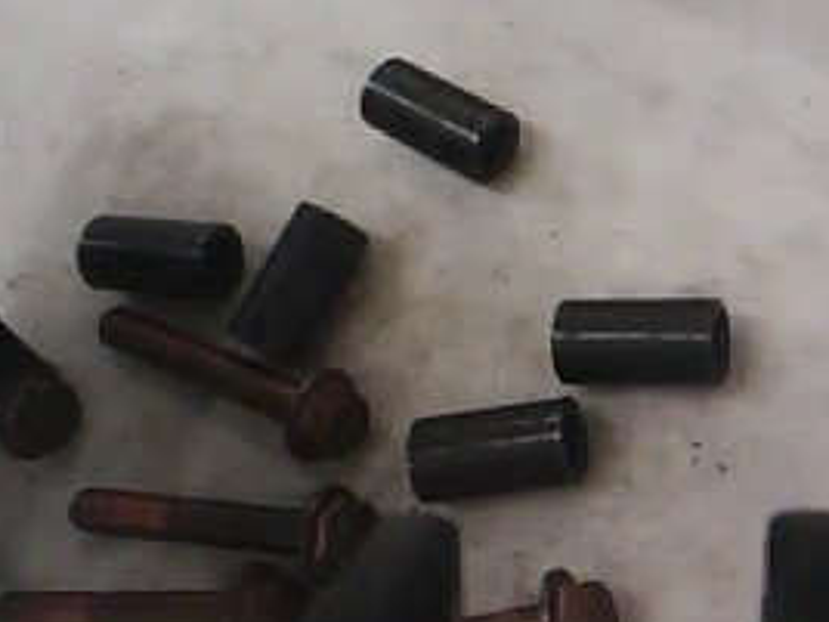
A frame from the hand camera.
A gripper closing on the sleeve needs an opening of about 1.6 centimetres.
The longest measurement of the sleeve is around 3.7 centimetres.
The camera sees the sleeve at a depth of 30.0 centimetres.
